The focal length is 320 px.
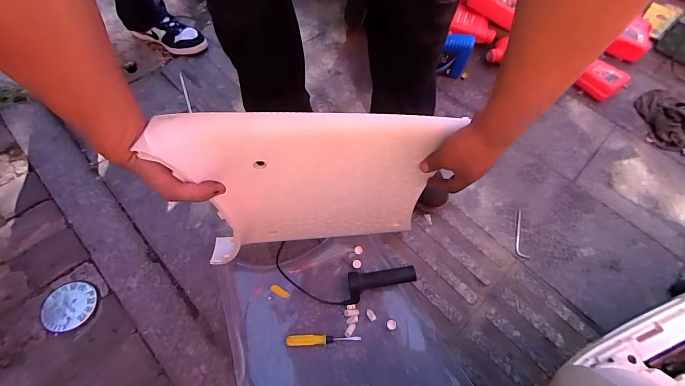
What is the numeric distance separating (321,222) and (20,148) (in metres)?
0.842

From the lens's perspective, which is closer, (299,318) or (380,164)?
(380,164)

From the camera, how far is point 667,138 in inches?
37.50

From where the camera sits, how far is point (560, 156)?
0.894m

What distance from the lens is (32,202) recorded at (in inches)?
29.59

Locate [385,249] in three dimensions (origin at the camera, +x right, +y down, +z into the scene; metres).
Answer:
(0.099, 0.132, 0.739)

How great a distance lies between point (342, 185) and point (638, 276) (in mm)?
771

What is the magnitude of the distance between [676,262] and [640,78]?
670 millimetres

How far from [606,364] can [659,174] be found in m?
0.809

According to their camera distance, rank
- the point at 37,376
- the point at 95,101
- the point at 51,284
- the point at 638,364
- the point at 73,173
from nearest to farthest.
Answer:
the point at 95,101 < the point at 638,364 < the point at 37,376 < the point at 51,284 < the point at 73,173

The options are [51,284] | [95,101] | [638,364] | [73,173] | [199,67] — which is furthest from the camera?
[199,67]

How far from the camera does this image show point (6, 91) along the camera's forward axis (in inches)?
36.24

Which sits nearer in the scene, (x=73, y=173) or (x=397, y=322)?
(x=397, y=322)

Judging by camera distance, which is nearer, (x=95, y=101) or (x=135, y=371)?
(x=95, y=101)

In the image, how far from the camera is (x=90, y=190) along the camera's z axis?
31.17 inches

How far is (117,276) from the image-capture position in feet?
2.286

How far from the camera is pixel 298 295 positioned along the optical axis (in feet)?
2.288

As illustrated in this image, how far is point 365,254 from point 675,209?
2.810ft

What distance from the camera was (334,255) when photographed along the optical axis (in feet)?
2.424

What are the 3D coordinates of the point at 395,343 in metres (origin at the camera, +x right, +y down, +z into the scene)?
(0.108, 0.308, 0.651)

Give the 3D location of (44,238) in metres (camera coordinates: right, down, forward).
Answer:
(-0.686, 0.105, 0.730)

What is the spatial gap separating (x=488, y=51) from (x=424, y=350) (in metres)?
0.947

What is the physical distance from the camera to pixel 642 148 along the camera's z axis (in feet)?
3.080
